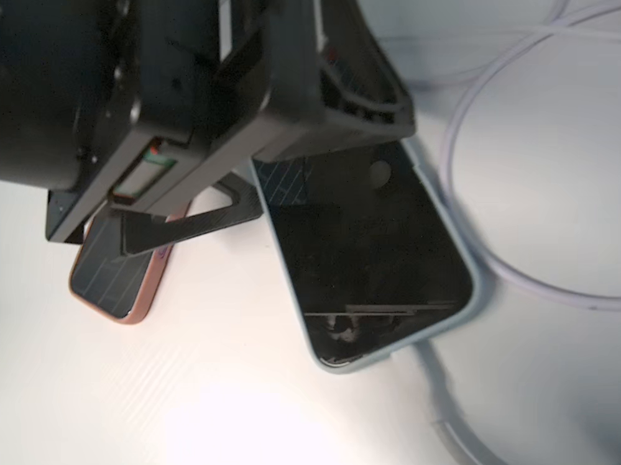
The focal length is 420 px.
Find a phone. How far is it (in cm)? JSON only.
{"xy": [373, 252], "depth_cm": 17.7}
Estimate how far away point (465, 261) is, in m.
0.158
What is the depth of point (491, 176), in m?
0.167
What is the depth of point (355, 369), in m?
0.170
